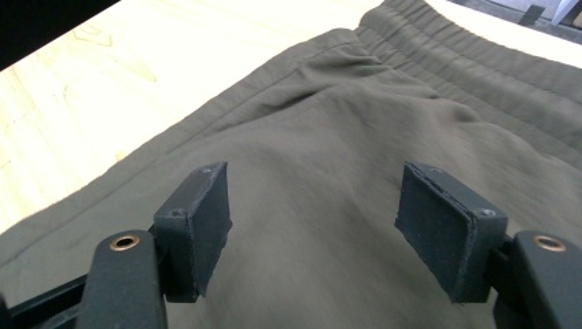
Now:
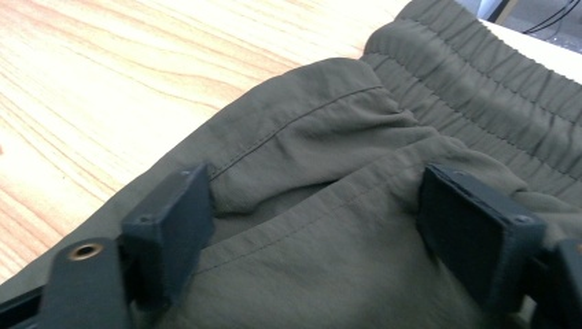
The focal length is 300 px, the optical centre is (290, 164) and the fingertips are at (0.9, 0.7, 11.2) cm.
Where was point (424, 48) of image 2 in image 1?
[388, 21]
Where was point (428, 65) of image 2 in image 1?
[391, 30]
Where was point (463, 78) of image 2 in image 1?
[413, 38]
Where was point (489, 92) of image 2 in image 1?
[429, 46]
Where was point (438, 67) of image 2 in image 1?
[397, 32]
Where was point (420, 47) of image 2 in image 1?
[386, 20]
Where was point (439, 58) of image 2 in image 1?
[398, 26]
